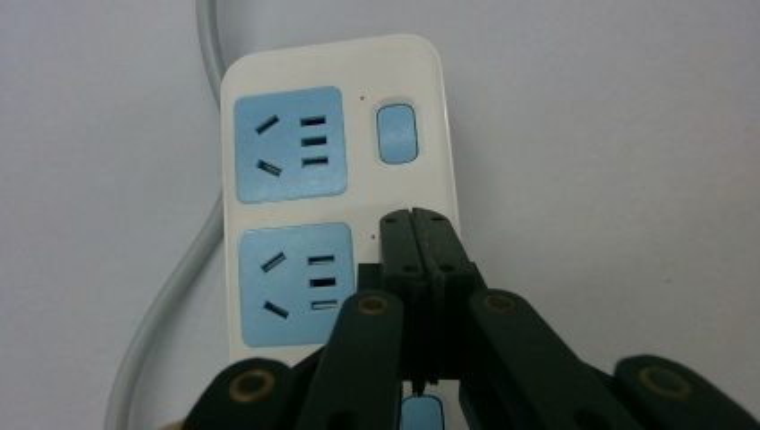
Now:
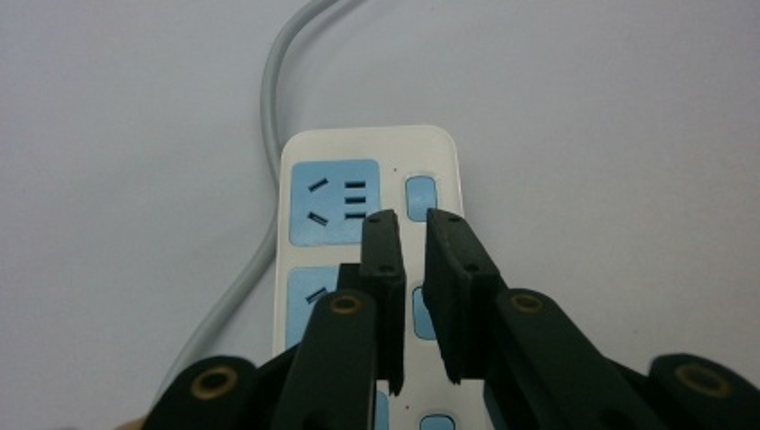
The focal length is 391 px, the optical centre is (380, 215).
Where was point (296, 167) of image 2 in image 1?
[239, 104]
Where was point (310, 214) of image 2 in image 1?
[260, 162]
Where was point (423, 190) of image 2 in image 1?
[400, 123]
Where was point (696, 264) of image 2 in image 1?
[751, 193]
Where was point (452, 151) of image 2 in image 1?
[436, 67]
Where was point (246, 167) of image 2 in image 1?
[194, 107]
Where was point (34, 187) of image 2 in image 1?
out of view
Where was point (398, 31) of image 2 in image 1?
out of view
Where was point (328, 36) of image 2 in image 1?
out of view
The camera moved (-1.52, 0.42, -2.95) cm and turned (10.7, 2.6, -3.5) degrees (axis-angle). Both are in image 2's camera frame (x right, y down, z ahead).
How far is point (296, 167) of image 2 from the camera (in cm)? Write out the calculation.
Match in image 1: (239, 104)
Lens distortion: small
Corrected for the turn = (239, 104) rotated by (-10.7, -2.6, 3.5) degrees = (229, 170)
Disparity in x = 229 - 296 = -67 px
Pixels from centre = 229 - 380 = -151 px
Depth = (focal length * move right - pixels from centre * move ahead) / disparity = (391 * (-1.52) - (-151) * (-2.95)) / (-67) = (-594.32 - 445.45) / (-67) = -1039.77 / (-67) = 15.5 cm
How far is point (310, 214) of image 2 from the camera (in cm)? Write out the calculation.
Match in image 1: (260, 162)
Lens distortion: small
Corrected for the turn = (260, 162) rotated by (-10.7, -2.6, 3.5) degrees = (243, 227)
Disparity in x = 243 - 310 = -67 px
Pixels from centre = 243 - 380 = -137 px
Depth = (focal length * move right - pixels from centre * move ahead) / disparity = (391 * (-1.52) - (-137) * (-2.95)) / (-67) = (-594.32 - 404.15) / (-67) = -998.47 / (-67) = 14.9 cm
